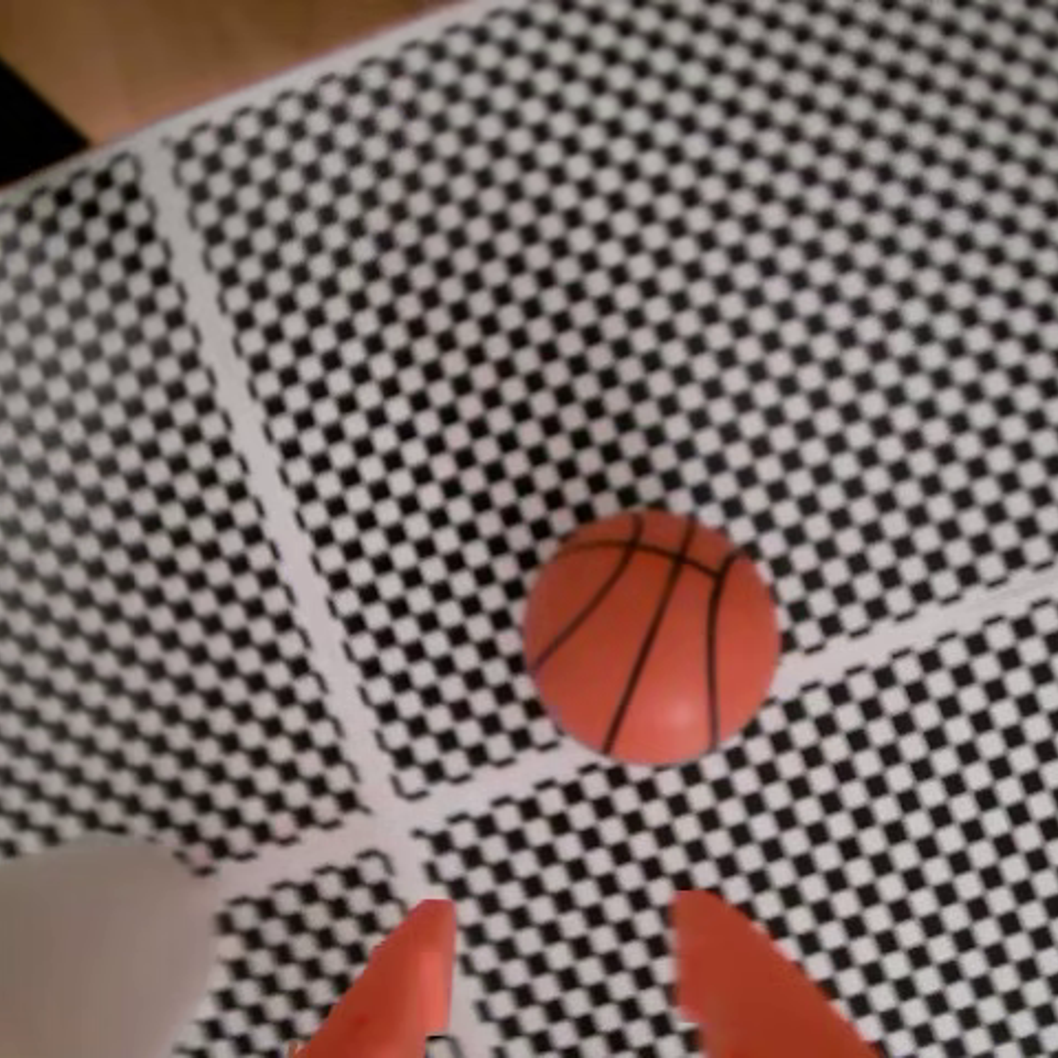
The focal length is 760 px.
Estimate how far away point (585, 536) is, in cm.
17.8
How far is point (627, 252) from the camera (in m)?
0.218
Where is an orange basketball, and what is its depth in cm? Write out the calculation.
Position in the image: (653, 618)
Edge pixels: (538, 581), (763, 694)
Size in the image = √((763 − 538)² + (694 − 581)²) = 252 px
True size ≈ 5.5 cm
Distance = focal length × true size ÷ size in the image = 760 × 5.5 ÷ 252 = 16.6 cm
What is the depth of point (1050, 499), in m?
0.211
